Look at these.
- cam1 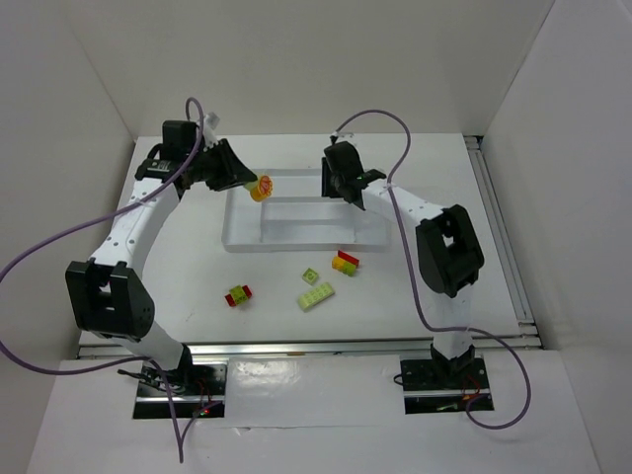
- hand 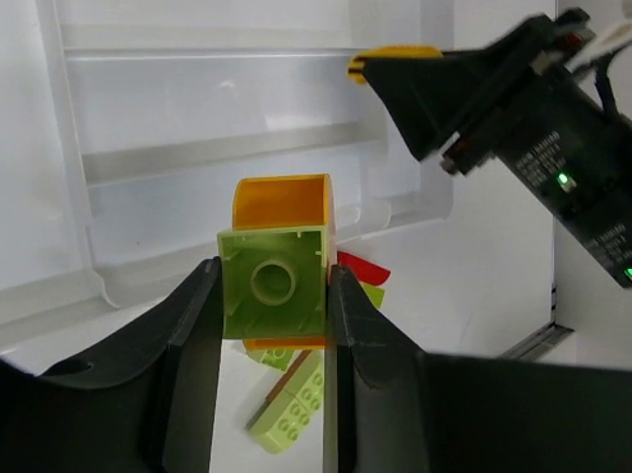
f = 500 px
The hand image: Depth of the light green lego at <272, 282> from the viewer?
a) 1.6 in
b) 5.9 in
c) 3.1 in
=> b
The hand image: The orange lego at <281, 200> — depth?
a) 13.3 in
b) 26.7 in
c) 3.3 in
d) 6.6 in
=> d
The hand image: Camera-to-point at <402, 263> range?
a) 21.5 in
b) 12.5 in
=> a
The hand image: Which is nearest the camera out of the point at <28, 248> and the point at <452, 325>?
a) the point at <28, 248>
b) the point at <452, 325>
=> a
